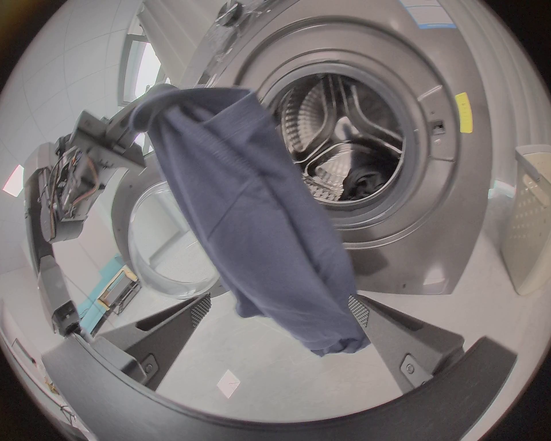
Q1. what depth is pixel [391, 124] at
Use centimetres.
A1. 32.7 cm

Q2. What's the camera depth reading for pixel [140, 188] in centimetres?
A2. 27.9 cm

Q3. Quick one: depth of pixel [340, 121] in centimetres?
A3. 40.6 cm

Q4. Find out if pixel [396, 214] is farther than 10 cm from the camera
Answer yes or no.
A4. Yes

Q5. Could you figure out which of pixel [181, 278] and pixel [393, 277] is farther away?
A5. Pixel [181, 278]

